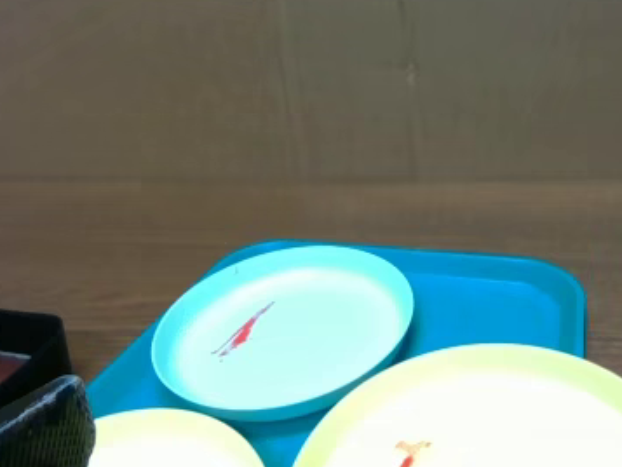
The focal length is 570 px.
- pixel (65, 100) vs pixel (288, 138) closest: pixel (288, 138)
- pixel (119, 150) vs pixel (326, 180) closest: pixel (326, 180)
- pixel (202, 114) range from camera: 70.8 cm
- direct distance pixel (326, 180)–pixel (119, 150): 30.3 cm
